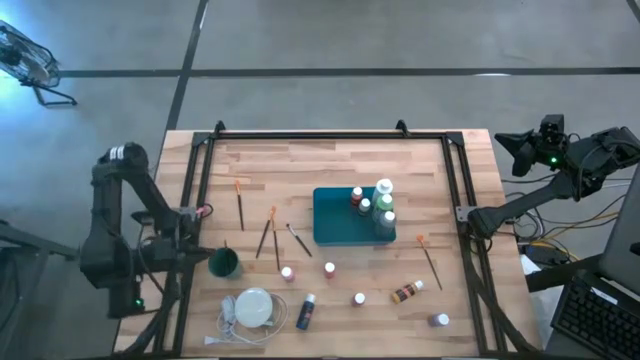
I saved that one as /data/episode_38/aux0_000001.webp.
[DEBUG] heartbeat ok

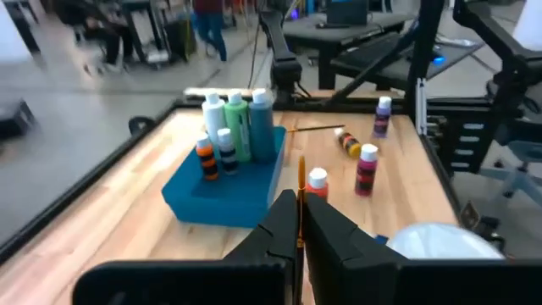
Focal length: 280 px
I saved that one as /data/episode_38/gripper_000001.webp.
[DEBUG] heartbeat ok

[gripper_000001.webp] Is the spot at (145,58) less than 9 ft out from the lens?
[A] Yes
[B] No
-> B
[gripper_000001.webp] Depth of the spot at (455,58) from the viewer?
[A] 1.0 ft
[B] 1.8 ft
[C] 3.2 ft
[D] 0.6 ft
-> C
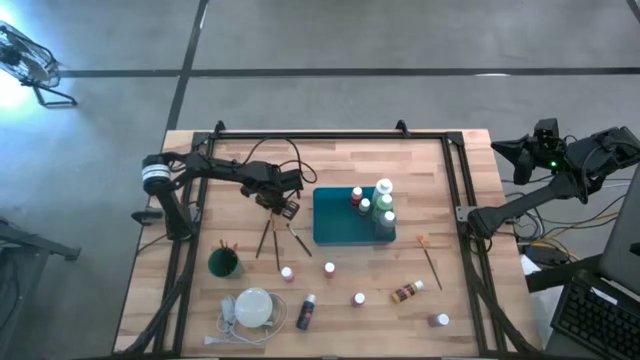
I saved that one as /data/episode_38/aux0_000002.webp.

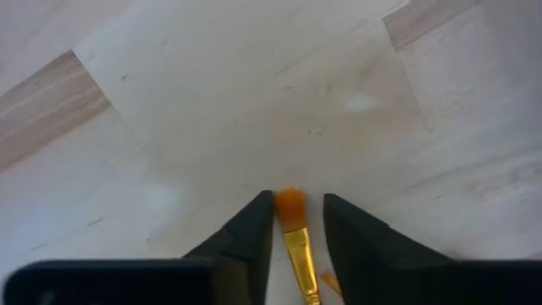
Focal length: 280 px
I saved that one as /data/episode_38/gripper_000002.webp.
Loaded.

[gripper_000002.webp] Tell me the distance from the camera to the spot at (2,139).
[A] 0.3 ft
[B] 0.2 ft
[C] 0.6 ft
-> A
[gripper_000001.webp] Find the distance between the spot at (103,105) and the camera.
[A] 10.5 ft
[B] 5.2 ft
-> A
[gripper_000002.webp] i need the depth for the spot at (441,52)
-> 0.3 ft.
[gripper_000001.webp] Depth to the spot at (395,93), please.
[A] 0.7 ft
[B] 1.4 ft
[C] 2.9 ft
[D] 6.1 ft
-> C
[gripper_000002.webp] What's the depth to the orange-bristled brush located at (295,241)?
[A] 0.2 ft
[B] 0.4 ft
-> B
